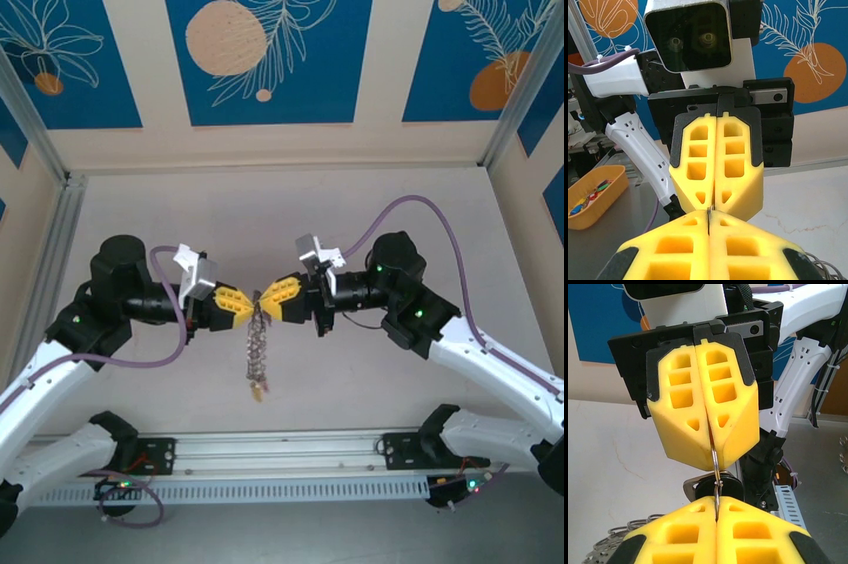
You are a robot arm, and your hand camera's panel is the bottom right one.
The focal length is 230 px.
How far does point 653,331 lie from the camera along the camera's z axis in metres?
0.13

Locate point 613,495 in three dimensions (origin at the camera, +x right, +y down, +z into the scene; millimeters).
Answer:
(-196, 150, 482)

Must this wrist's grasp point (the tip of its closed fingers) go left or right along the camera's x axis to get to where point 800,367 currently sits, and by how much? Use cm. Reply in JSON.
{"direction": "right", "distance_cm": 17.1}

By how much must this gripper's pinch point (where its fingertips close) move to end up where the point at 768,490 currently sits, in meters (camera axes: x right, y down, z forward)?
(0.134, 0.118, 0.427)

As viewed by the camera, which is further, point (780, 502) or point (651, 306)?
point (780, 502)

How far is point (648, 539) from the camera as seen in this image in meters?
0.06

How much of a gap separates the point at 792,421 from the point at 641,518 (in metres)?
0.58

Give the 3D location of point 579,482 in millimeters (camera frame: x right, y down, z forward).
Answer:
(-278, 127, 502)

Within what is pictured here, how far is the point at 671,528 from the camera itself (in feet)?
0.23

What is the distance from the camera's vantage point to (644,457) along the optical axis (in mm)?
582

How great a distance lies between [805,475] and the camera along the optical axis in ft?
1.92

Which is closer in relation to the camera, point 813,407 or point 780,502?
point 780,502

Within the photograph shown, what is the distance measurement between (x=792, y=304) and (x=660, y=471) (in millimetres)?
434

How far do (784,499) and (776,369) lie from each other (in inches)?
16.19

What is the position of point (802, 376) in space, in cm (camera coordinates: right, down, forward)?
(17.8, -9.1, 42.8)

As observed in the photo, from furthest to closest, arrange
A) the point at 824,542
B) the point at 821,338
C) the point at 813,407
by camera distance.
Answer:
the point at 813,407 > the point at 824,542 > the point at 821,338

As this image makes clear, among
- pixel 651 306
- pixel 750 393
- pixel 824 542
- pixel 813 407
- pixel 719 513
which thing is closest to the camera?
pixel 719 513

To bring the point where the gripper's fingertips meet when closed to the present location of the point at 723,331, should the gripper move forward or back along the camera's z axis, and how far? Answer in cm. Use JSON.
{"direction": "forward", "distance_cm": 3.1}

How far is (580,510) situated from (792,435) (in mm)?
599

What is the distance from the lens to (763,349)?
15.6cm

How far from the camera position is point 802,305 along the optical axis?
305 millimetres

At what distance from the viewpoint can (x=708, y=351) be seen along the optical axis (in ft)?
0.38

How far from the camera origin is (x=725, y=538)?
6.2cm

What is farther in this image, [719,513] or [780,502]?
[780,502]

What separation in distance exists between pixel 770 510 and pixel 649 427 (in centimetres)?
40.5

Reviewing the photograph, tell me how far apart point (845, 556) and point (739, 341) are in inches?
19.03

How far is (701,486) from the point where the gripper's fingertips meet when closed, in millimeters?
11
